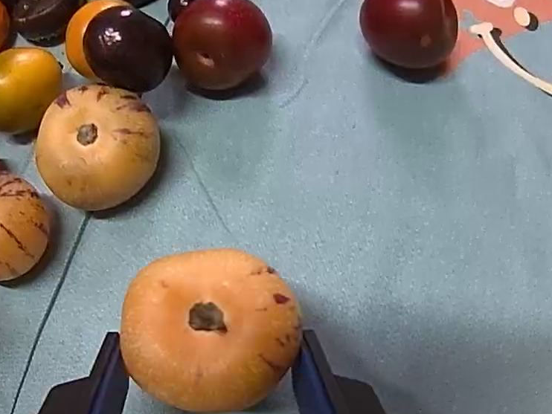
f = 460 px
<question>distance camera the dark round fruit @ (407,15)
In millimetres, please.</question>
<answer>147 millimetres</answer>
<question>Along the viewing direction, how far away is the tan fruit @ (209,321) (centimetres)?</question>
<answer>10.6 centimetres</answer>
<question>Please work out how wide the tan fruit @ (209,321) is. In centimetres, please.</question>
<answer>4.4 centimetres</answer>
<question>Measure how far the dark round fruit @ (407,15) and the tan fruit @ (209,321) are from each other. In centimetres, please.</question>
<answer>13.2 centimetres</answer>
